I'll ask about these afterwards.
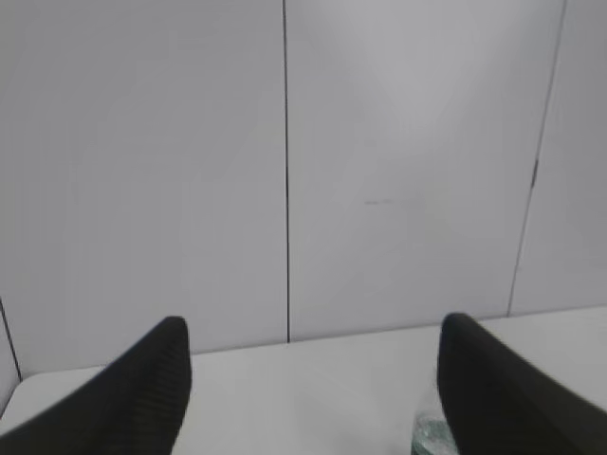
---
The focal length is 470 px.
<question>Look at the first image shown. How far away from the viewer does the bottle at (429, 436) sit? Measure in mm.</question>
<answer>472 millimeters</answer>
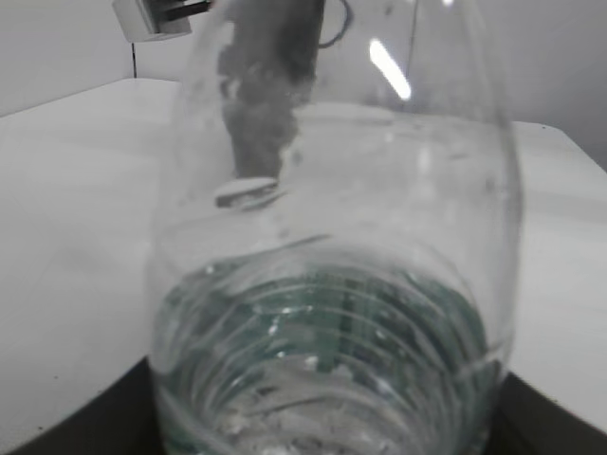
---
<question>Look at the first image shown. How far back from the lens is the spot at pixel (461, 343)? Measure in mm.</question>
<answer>102 millimeters</answer>
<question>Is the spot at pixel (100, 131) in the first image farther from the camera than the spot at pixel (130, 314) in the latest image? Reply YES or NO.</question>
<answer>YES</answer>
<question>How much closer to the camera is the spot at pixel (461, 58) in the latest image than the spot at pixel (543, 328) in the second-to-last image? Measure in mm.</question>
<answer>205 millimeters</answer>
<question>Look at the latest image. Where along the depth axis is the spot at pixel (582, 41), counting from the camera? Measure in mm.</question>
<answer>549 millimeters</answer>
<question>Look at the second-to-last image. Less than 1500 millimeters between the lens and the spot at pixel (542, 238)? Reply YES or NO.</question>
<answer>YES</answer>
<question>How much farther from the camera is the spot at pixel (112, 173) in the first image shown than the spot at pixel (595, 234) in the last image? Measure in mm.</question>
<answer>251 millimeters</answer>
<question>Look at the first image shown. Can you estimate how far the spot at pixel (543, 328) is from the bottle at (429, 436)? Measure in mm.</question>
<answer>421 millimeters</answer>
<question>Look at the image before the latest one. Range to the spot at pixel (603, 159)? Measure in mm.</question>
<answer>719 millimeters</answer>
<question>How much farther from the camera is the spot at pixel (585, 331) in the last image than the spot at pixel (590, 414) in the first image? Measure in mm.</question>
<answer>173 millimeters</answer>
